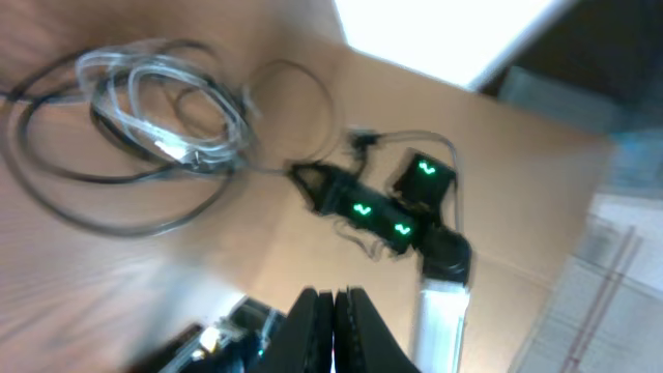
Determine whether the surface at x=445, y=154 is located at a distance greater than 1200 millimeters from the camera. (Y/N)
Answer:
N
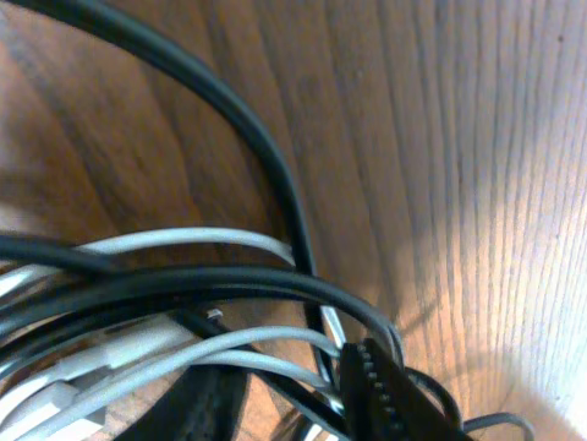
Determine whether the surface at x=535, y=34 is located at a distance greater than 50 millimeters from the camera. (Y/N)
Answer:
Y
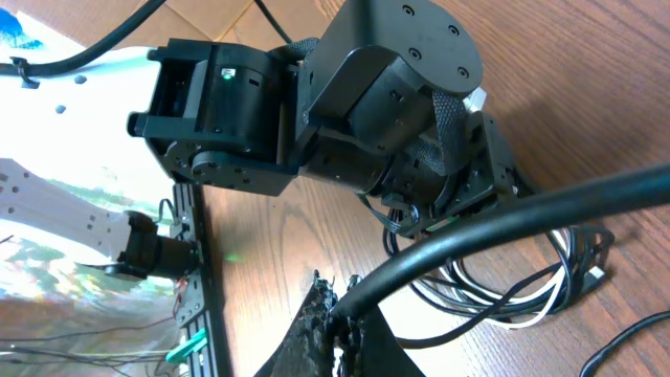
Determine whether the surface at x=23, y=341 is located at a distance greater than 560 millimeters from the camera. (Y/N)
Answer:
Y
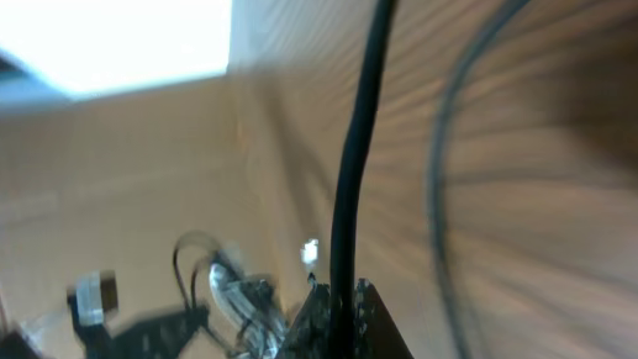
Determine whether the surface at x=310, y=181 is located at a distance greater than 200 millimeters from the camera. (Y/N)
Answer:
Y
